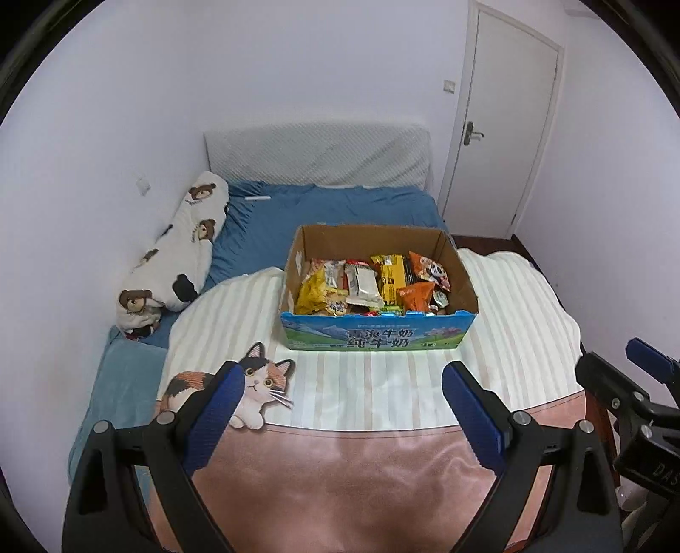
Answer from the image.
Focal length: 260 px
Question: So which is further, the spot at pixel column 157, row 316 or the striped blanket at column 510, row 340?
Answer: the spot at pixel column 157, row 316

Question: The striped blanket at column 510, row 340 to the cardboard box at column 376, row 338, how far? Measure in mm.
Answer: 291 mm

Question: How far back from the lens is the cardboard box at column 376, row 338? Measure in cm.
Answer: 44.0 cm

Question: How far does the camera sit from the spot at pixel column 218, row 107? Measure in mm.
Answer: 1266 mm

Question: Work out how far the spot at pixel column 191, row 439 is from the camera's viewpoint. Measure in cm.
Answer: 6.1 cm

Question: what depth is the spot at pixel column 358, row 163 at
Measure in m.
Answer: 1.650 m

